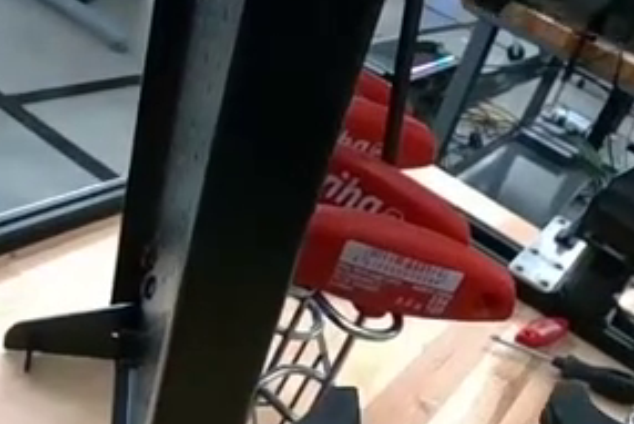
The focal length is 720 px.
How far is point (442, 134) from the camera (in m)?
2.08
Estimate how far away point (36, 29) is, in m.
2.71
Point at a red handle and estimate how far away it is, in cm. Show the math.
Pixel: (373, 260)
Opposite edges: (396, 311), (422, 229)
Size in pixels = √((422 - 396)² + (311 - 229)²) = 86 px
Real size ≈ 2.3 cm
Distance from the camera = focal length × real size / size in pixels = 720 × 2.3 / 86 = 19.3 cm
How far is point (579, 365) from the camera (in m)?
0.66
